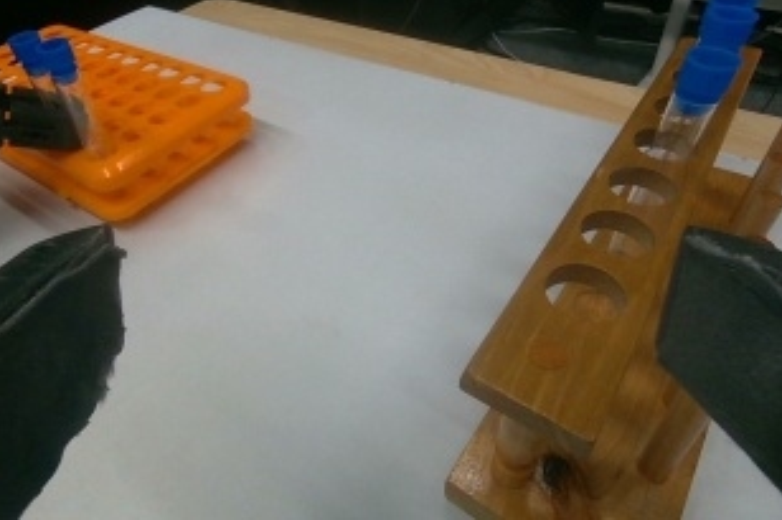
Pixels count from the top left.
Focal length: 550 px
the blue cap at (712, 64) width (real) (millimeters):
15
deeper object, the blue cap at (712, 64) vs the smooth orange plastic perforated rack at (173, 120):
smooth orange plastic perforated rack
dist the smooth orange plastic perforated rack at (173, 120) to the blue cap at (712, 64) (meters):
0.272
